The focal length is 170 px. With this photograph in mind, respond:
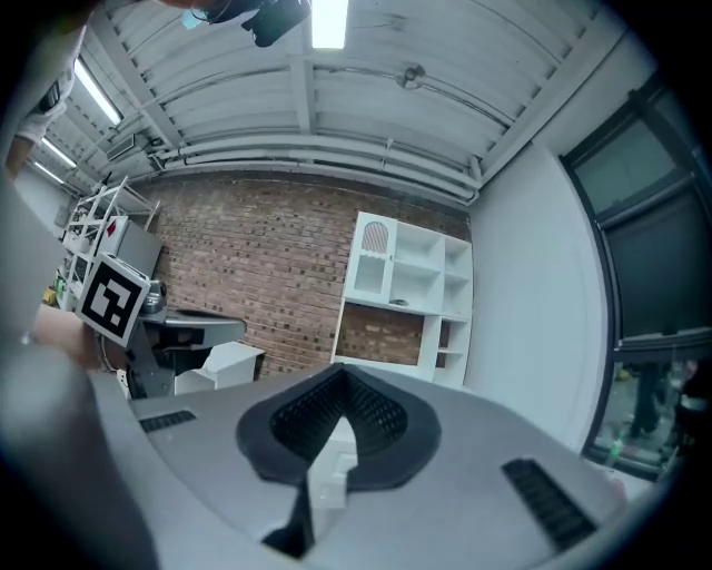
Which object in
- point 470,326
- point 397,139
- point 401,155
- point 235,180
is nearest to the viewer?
point 470,326

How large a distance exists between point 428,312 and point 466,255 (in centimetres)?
63.6

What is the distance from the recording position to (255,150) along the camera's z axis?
1312mm

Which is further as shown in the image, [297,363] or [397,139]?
[397,139]

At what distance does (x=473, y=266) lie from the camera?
1.46 meters

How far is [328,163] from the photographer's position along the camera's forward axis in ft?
4.78

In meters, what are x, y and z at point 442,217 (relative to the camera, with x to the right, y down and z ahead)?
(0.991, -0.711, 1.613)

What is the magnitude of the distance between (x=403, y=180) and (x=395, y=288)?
3.551 ft

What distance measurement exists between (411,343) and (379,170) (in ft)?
5.31

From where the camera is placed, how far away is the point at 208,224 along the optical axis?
1387 mm

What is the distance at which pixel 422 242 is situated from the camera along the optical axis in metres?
1.35

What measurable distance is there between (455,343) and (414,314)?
41.1cm

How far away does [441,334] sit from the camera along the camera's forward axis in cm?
132.1

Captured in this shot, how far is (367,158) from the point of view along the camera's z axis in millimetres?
1349

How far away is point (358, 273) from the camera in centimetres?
110.6

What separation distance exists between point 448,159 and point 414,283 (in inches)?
56.60

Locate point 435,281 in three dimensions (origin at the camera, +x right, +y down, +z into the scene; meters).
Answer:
(0.649, -0.018, 1.198)

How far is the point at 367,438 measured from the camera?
0.240 ft

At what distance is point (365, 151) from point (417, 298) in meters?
1.33

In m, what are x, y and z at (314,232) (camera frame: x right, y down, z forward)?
(-0.322, -0.461, 1.452)

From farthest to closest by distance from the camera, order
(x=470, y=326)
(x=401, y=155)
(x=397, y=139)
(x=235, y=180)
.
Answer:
1. (x=235, y=180)
2. (x=397, y=139)
3. (x=401, y=155)
4. (x=470, y=326)

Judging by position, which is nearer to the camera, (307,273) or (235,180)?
(307,273)
